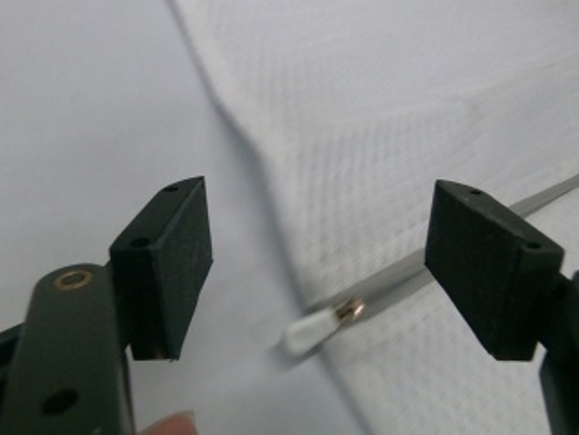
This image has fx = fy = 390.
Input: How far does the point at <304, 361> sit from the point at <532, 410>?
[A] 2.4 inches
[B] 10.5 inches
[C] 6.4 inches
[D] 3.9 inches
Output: D
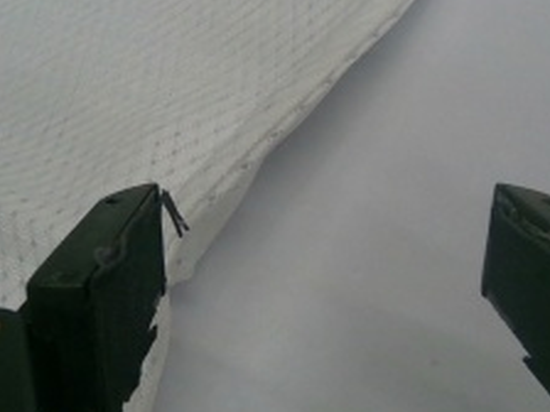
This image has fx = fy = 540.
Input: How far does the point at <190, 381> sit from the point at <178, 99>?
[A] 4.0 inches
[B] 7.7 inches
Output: A
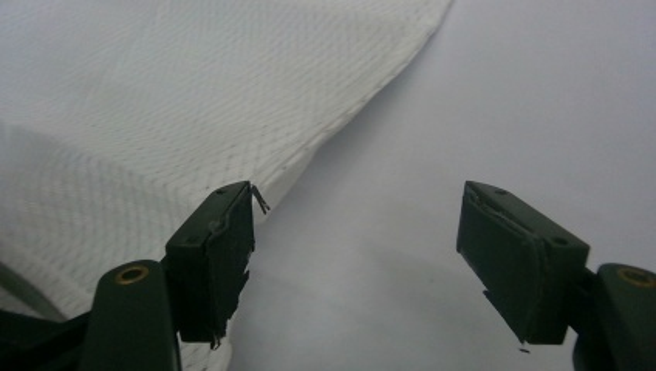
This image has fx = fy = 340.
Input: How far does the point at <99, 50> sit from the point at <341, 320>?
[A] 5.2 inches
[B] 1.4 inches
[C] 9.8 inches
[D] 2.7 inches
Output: C
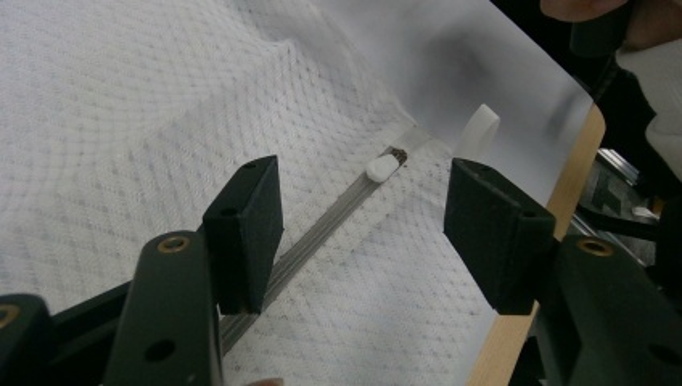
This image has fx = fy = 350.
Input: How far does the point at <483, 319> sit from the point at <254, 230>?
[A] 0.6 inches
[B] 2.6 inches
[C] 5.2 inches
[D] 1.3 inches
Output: C
